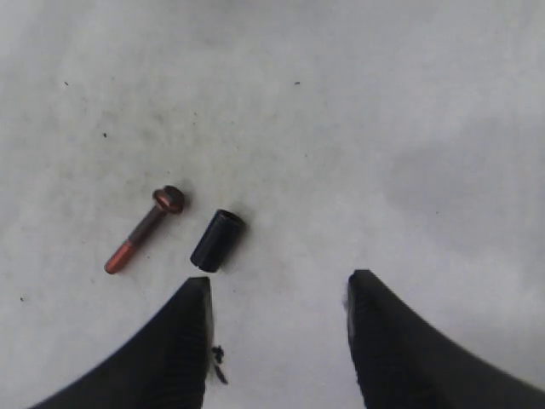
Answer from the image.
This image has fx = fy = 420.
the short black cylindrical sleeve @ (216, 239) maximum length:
3.4 cm
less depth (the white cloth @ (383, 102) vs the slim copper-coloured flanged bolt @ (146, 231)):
the white cloth
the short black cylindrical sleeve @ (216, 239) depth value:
21.8 cm
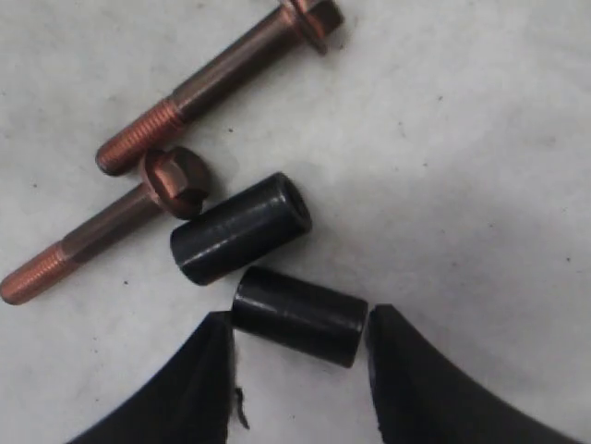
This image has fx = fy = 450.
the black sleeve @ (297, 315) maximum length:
3.5 cm
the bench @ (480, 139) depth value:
11.7 cm
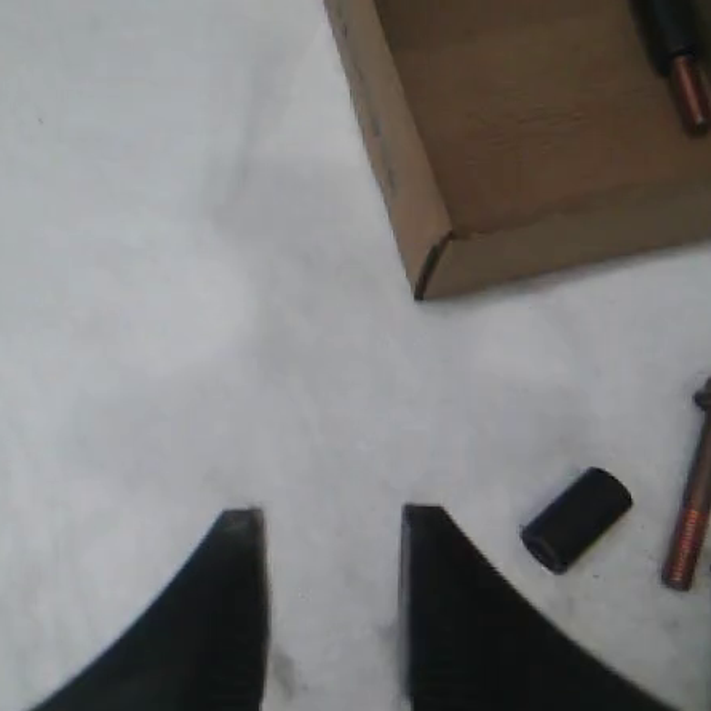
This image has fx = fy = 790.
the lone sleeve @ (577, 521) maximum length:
3.7 cm
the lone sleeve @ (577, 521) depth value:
25.3 cm
